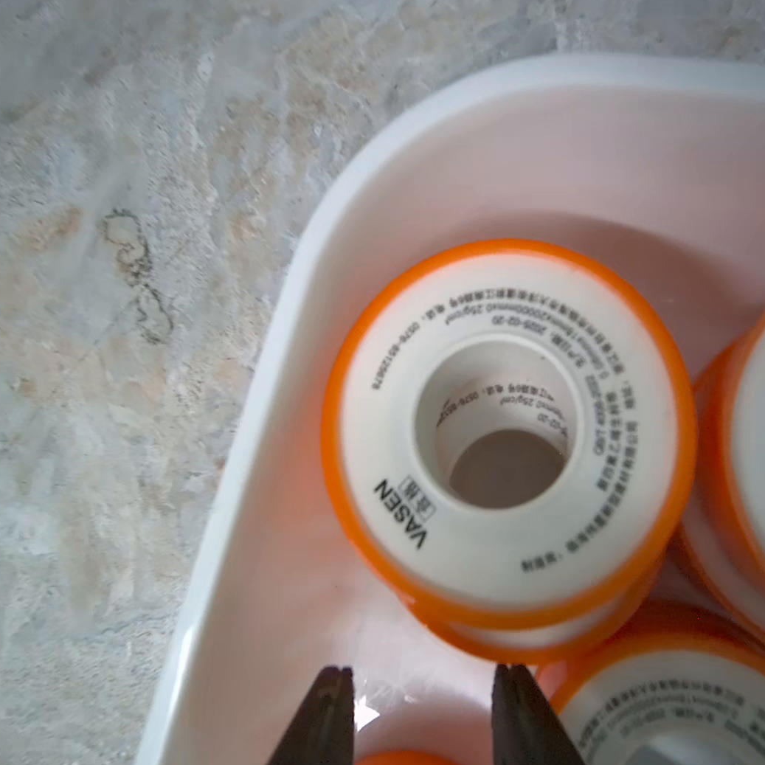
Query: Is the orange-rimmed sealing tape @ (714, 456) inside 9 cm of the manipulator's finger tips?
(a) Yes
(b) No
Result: (a)
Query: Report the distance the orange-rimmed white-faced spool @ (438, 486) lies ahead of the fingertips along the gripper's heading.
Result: 1.7 cm
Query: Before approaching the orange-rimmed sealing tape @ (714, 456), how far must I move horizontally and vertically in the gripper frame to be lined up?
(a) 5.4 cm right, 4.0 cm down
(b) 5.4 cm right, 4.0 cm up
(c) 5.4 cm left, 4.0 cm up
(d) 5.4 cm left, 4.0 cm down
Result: (b)
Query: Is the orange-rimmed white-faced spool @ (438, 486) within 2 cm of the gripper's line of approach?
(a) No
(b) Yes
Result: (a)
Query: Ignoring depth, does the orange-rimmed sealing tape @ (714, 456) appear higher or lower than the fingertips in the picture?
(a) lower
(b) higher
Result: (b)
